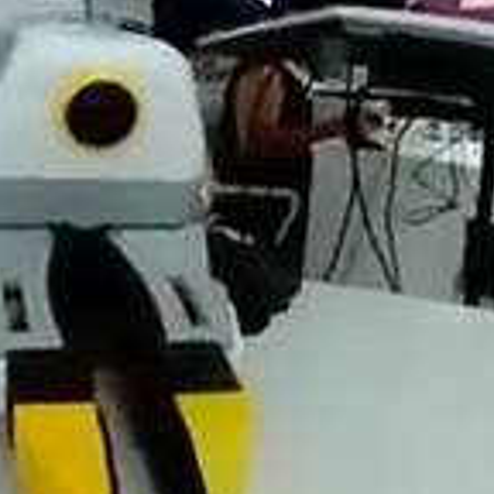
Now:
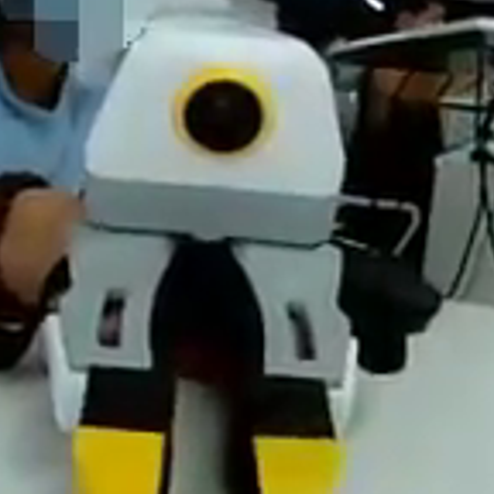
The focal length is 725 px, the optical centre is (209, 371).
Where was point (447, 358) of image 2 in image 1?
[315, 333]
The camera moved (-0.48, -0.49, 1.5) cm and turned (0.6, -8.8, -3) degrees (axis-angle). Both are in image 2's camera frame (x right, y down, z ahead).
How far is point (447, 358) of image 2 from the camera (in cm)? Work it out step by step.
Match in image 1: (315, 333)
Lens distortion: too large to triangulate
Estimated depth ≈ 32.5 cm
